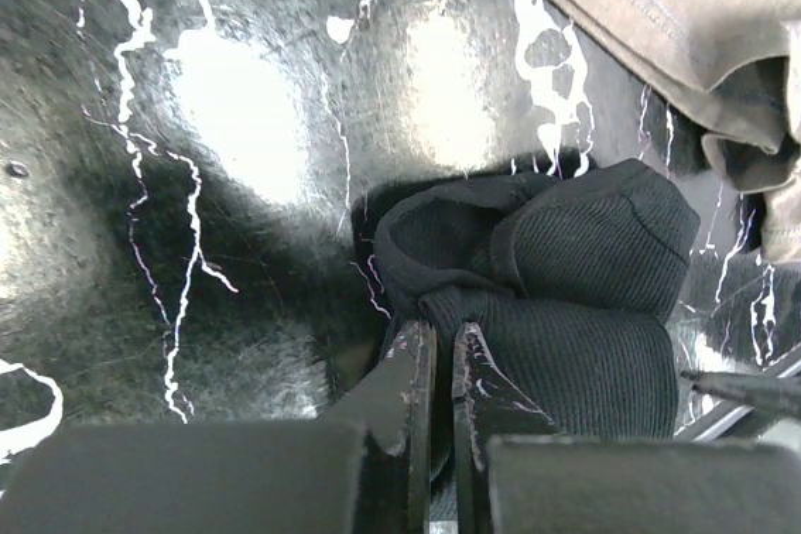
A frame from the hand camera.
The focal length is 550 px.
1. Reading the picture as a north-up map, is the black underwear @ (565,298) further south than the olive-brown underwear @ (678,14)?
Yes.
2. Would it be wrong to say the gripper is to the left of the olive-brown underwear @ (678,14) in the wrist camera image?
No.
